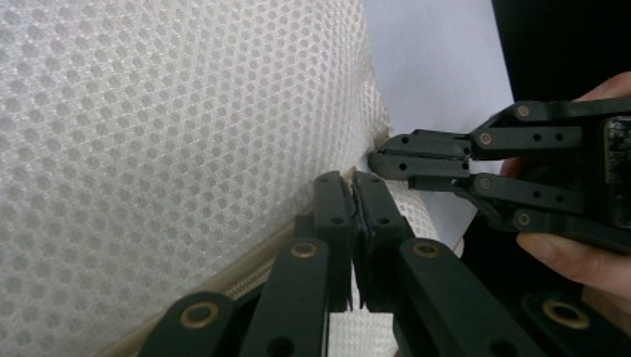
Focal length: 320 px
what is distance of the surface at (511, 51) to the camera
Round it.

roughly 33 cm

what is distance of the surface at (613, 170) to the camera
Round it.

roughly 13 cm

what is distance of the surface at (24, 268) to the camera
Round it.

roughly 7 cm

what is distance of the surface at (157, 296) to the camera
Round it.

roughly 8 cm

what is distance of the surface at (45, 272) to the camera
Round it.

roughly 7 cm

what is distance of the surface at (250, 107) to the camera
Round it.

roughly 10 cm

